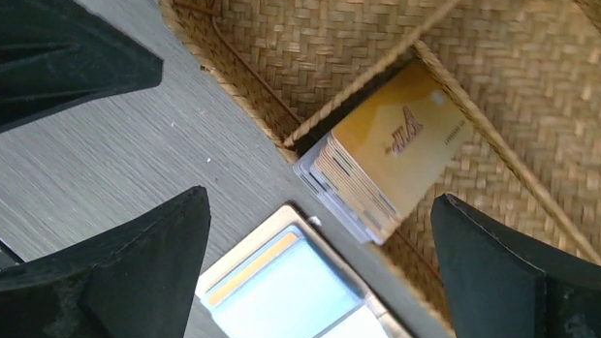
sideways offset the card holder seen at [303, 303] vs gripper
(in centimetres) 1.4 centimetres left to line up with the card holder seen at [303, 303].
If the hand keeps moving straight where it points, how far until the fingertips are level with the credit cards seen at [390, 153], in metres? That'd be 0.054 metres.
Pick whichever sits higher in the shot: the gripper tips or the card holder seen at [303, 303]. The gripper tips are higher in the shot.
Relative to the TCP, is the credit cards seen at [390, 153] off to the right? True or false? true
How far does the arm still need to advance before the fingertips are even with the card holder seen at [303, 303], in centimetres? Something like 1.9 centimetres.
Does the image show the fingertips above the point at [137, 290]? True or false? True.
